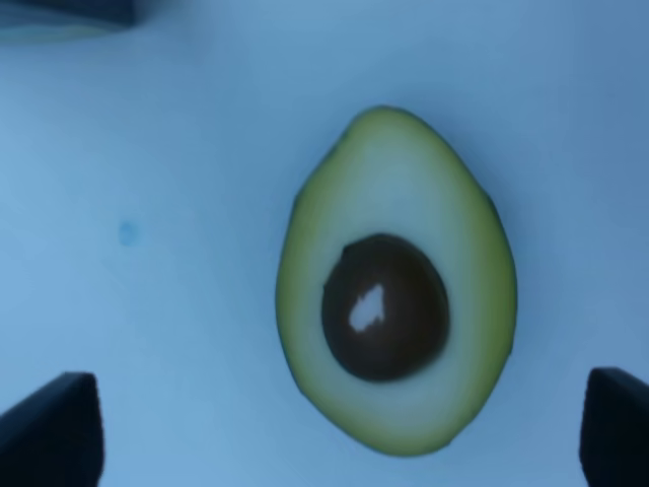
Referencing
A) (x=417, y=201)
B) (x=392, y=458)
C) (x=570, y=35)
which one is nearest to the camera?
(x=417, y=201)

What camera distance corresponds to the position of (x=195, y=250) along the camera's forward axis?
0.654 feet

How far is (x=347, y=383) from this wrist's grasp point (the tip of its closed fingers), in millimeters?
48

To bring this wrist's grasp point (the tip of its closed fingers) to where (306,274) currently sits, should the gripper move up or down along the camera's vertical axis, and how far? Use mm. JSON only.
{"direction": "up", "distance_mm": 23}

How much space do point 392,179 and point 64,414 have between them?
0.09 meters

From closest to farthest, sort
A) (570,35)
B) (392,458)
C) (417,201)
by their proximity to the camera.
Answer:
(417,201) → (570,35) → (392,458)

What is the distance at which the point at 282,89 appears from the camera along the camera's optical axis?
0.612 feet

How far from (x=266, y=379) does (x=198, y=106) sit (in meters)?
0.09

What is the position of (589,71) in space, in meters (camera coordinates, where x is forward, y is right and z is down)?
(0.187, 0.080, -0.053)

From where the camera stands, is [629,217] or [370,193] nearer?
[370,193]

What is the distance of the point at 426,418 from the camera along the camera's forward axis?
168 millimetres

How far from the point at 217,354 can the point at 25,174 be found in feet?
0.28

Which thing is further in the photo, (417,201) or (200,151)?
(200,151)

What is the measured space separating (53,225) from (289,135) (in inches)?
3.19

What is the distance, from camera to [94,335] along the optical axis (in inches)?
8.14

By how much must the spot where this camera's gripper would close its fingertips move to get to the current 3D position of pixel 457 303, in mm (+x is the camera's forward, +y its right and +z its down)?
(41, 31, -16)

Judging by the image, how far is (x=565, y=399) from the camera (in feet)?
0.71

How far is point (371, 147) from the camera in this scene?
0.15m

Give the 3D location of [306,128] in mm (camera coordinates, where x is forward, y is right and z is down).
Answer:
(189, -5, -37)

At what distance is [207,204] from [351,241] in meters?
0.06

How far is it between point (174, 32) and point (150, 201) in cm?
5.2

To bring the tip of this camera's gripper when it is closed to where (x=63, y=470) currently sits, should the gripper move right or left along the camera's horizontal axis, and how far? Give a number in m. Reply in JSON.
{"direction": "left", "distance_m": 0.048}

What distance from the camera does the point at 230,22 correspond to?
18.1cm

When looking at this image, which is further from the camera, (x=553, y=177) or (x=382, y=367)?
(x=553, y=177)

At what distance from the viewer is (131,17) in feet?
0.59

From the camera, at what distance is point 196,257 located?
0.20 metres

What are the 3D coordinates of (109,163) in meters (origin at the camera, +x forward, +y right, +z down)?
(0.192, -0.067, -0.026)
